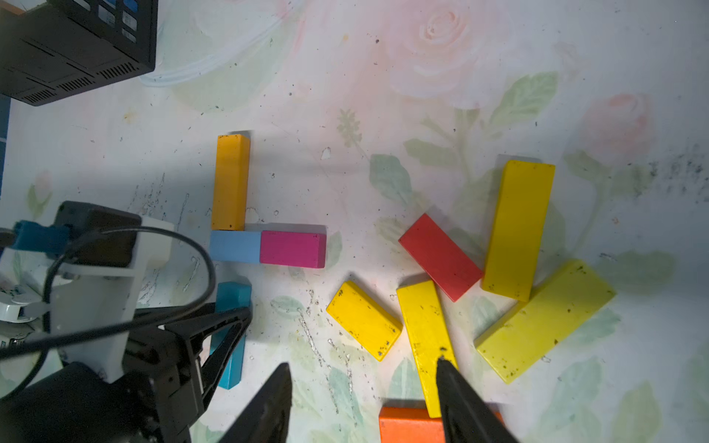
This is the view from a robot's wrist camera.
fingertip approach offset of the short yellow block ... 89 mm
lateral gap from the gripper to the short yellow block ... 4 mm right
